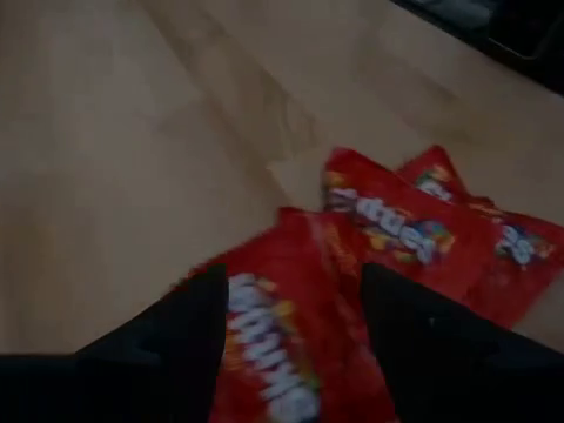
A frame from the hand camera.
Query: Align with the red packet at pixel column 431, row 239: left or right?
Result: right
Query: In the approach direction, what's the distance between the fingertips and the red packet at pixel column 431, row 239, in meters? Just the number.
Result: 0.050
